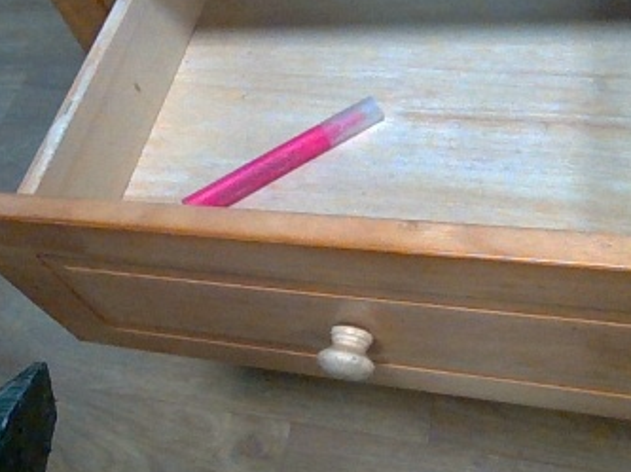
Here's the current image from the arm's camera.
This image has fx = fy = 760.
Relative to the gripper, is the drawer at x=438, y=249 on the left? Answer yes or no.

No.

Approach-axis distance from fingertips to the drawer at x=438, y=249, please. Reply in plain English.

The forward offset of the drawer at x=438, y=249 from the gripper's fingertips along the gripper's pointing direction is 141 millimeters.

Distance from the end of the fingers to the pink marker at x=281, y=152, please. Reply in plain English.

The gap between the jaw tips and the pink marker at x=281, y=152 is about 327 millimeters.

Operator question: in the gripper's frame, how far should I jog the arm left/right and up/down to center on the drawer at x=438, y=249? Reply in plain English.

In the gripper frame, pointing the fingers straight at the drawer at x=438, y=249 calls for a shift of 43 millimeters right and 69 millimeters down.

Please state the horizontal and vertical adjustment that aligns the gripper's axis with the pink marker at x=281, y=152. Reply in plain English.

The in-plane displacement from the gripper axis to the pink marker at x=281, y=152 amounts to 13 millimeters left and 112 millimeters down.

